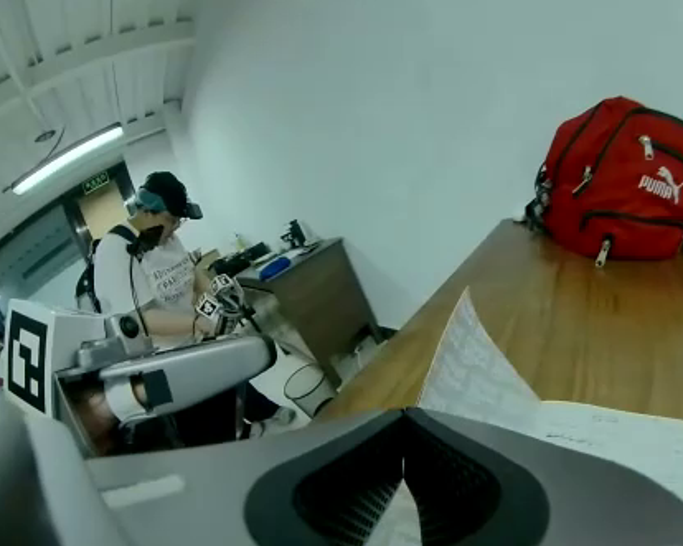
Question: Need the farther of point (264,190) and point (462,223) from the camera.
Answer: point (264,190)

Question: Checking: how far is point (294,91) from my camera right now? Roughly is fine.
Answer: approx. 1.2 m

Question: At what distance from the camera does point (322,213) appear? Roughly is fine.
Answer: approx. 1.5 m

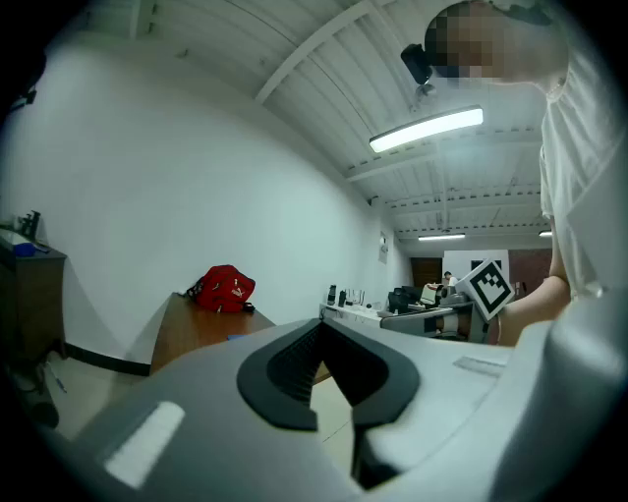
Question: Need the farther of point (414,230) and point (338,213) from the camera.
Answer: point (414,230)

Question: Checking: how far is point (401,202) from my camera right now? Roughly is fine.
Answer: approx. 2.9 m

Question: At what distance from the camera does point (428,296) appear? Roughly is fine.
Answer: approx. 2.1 m

